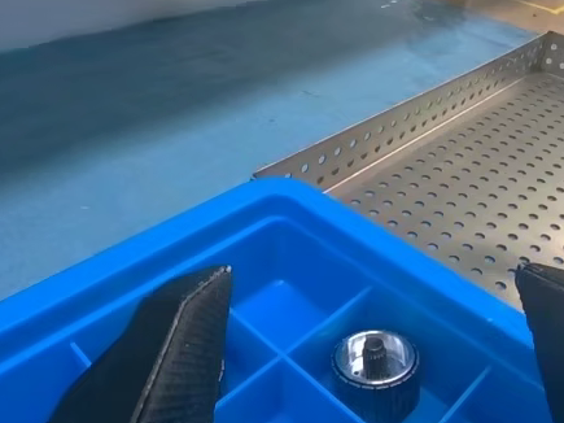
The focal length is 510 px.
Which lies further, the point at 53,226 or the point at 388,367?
the point at 53,226

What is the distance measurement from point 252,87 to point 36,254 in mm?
250

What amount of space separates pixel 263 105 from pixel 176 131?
0.263ft

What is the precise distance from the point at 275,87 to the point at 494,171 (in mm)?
208

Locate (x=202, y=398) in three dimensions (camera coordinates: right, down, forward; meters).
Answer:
(-0.013, 0.030, 0.081)

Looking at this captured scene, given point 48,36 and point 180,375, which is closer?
point 180,375

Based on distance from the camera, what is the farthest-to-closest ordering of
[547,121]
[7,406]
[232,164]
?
[547,121] > [232,164] > [7,406]

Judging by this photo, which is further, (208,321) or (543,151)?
(543,151)

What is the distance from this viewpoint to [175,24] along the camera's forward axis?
0.60 meters

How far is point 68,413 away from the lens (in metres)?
0.06

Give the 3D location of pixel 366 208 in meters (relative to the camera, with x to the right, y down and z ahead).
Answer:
(0.056, -0.001, 0.333)

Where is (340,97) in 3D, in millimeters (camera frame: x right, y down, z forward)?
(52, -100, 454)

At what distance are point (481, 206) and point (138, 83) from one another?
0.32 meters

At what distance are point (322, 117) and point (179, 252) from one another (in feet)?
0.79

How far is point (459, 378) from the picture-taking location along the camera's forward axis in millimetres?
190

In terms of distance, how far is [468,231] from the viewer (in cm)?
31.6

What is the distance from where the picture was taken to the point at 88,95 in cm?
45.4

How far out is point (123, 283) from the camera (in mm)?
198

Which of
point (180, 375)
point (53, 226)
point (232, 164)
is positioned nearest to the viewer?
point (180, 375)

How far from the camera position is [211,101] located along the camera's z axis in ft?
1.46

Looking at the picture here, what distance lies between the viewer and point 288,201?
0.23 m

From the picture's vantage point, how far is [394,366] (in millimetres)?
191
